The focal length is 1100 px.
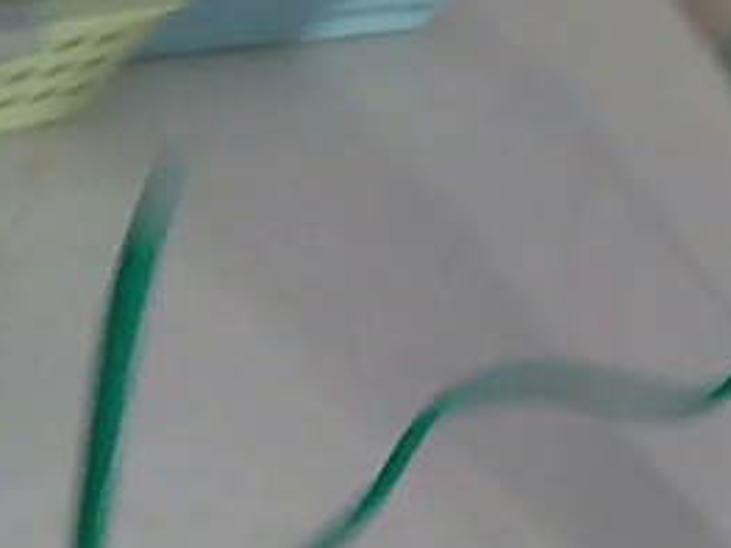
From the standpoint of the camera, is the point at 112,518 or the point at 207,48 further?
the point at 207,48

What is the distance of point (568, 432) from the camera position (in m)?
0.491

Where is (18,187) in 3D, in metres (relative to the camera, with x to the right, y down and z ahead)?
(-0.124, -0.031, 0.419)

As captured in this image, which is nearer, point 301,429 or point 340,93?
point 301,429

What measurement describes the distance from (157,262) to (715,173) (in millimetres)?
396

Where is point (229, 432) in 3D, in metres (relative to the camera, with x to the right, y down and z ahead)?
(-0.049, 0.058, 0.406)

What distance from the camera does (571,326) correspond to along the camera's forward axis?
0.531m

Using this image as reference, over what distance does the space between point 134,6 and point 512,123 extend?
26.6 centimetres

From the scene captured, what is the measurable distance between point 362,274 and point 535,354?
93 millimetres

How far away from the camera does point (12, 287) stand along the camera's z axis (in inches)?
15.60

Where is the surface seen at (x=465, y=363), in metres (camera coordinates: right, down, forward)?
(0.045, 0.039, 0.483)

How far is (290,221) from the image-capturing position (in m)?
0.477

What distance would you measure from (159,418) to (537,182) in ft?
0.871

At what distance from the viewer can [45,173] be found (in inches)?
16.86

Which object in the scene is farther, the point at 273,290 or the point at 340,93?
the point at 340,93

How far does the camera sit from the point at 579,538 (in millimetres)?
462

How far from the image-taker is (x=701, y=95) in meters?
0.725

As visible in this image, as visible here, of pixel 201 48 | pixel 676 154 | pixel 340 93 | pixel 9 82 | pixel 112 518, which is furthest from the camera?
pixel 676 154

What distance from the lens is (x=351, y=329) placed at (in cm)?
46.1

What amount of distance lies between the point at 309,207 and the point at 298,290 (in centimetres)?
4.6

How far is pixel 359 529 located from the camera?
1.346 ft

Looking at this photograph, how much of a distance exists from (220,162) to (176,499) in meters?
0.154

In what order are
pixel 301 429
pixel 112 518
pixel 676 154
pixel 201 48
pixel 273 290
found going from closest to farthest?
1. pixel 112 518
2. pixel 301 429
3. pixel 273 290
4. pixel 201 48
5. pixel 676 154
